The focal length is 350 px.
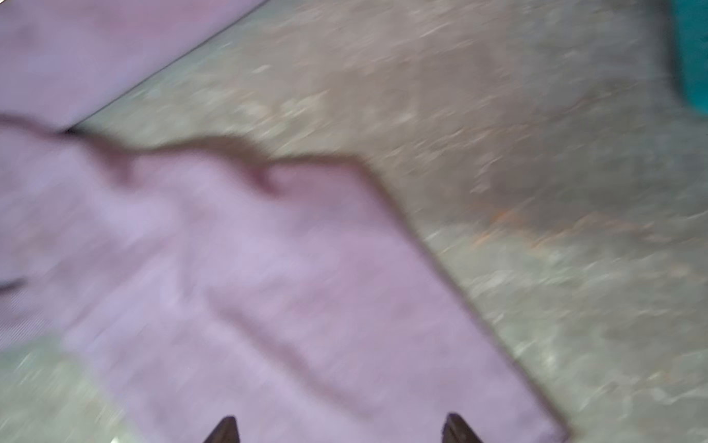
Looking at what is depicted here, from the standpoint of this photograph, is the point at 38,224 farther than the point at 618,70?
Yes

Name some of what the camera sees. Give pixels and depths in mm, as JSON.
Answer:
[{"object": "trousers", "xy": [247, 271], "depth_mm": 225}]

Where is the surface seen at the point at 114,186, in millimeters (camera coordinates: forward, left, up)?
(240, 172, 23)

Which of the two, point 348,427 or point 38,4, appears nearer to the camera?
point 348,427

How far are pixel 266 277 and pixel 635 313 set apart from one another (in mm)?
218

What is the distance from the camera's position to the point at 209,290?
225mm

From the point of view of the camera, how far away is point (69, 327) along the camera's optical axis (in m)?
0.232

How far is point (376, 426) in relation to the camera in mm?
208

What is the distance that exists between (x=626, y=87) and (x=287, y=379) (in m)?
0.262

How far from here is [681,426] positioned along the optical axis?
0.642 ft

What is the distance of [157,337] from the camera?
8.87 inches

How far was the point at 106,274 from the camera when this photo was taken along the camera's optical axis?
0.766ft

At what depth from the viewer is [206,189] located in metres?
0.234

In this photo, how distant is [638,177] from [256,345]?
0.247 m

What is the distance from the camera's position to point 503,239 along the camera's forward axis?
0.214 metres

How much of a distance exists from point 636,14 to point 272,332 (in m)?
0.284

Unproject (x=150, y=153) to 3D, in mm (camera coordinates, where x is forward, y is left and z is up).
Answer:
(241, 145, 44)

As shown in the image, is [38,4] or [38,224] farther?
[38,4]
